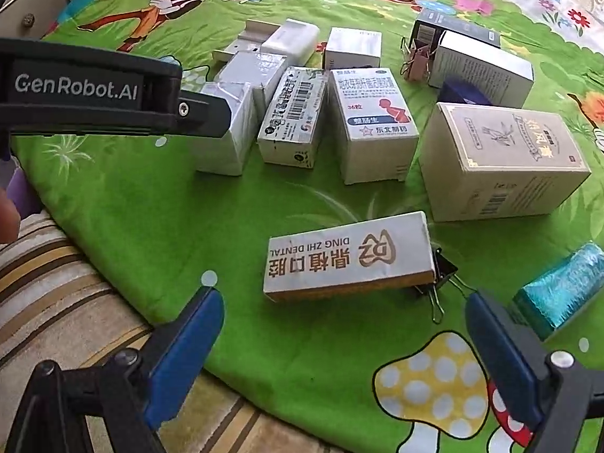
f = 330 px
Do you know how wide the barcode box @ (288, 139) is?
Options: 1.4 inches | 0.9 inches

1.4 inches

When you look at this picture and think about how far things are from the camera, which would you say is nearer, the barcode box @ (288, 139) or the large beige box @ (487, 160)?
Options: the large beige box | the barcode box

the large beige box

